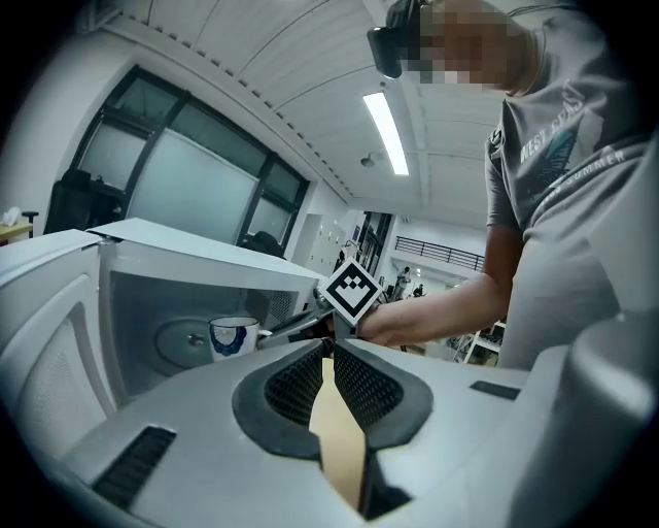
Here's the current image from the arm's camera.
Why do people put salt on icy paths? Salt lowers the freezing point of water, which helps the ice melt.
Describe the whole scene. A person in a grey printed T-shirt is reaching forward in a bright indoor space with a high white ceiling and large dark-framed windows. On the left is an open white appliance with a patterned cup at its opening. Black gripper fingers are in the foreground, and a black-and-white square marker is near the person's hand.
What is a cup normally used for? A cup is normally used for holding drinks.
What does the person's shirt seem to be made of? Soft fabric, likely cotton
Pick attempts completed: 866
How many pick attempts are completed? 866 pick attempts have been completed.
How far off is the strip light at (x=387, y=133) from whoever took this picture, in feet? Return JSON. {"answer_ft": 4.3}
